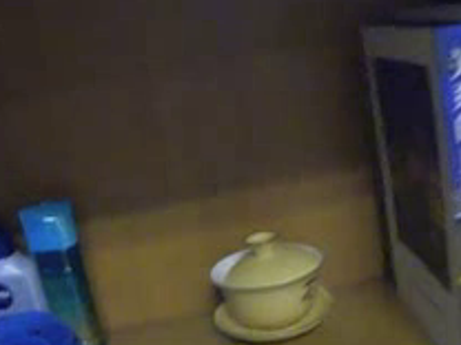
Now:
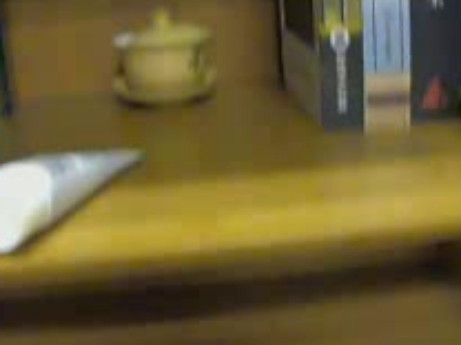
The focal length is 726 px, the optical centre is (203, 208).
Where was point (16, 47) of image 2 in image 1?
[99, 275]
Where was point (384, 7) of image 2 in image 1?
out of view
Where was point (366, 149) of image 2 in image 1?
out of view
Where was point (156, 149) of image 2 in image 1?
out of view
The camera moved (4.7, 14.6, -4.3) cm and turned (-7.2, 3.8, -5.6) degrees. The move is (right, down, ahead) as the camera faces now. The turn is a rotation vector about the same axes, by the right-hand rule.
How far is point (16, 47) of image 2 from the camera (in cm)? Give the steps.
In image 1: (99, 275)
Lens distortion: too large to triangulate
Depth ≈ 67.4 cm
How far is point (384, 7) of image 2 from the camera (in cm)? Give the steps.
In image 1: out of view, so can't triangulate
Depth ≈ 47.0 cm
